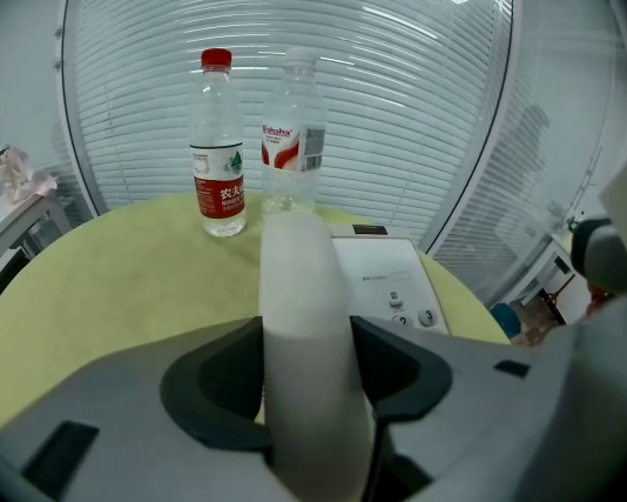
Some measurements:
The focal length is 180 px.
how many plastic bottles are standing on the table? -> two
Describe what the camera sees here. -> A gripper holds a long whitish object in front of a yellow-green round table with two clear bottles and a white device with numbered buttons, with closed blinds behind.
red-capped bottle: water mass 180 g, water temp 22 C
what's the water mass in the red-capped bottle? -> The water mass in the red-capped bottle is 180 g.
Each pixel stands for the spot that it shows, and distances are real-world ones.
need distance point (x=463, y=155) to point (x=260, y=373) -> 0.584 m
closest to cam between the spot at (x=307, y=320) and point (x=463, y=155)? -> the spot at (x=307, y=320)
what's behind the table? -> closed white window blinds
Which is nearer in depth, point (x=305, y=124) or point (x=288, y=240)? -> point (x=288, y=240)
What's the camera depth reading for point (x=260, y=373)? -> 0.079 m
